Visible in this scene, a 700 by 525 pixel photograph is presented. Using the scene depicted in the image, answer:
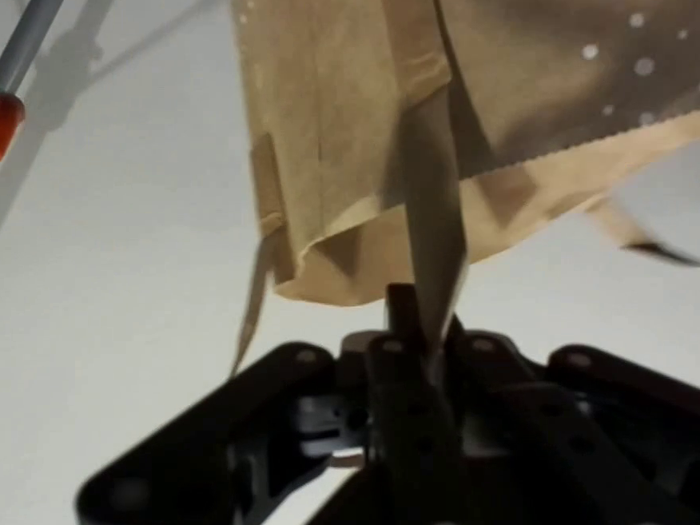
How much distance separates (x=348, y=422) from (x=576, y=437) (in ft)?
0.150

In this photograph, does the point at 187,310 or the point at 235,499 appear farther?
the point at 187,310

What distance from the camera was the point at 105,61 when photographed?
0.780 metres

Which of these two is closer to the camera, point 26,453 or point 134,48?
point 26,453

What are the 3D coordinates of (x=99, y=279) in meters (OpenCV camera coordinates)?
(-0.317, 0.021, 0.722)

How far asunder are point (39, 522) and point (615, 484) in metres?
0.745

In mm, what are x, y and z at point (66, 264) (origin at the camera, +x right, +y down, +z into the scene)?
(-356, 2, 714)

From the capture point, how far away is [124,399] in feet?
2.303

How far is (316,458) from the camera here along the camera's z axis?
0.122 metres

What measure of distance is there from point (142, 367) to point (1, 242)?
0.232 m

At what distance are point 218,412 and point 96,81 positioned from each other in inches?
30.99

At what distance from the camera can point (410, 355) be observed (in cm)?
13.2

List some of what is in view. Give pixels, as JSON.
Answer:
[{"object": "handle strap", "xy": [434, 199]}]

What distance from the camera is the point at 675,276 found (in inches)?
37.31

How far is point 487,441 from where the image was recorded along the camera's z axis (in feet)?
0.390

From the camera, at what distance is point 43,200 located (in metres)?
0.722

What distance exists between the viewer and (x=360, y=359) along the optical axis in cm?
13.1

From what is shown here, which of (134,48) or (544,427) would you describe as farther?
(134,48)
